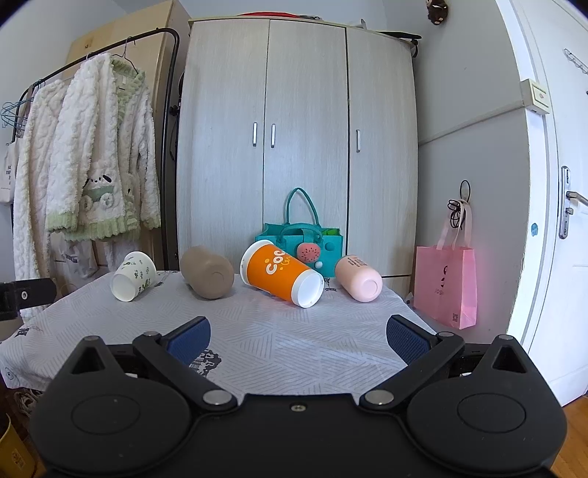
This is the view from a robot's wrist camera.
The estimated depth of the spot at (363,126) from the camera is 1061 mm.
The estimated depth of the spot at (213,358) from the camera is 270 mm.
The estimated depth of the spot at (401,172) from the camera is 1132 mm.
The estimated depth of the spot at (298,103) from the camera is 1003 mm.
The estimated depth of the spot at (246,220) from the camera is 1072 mm.
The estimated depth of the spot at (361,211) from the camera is 1137 mm.
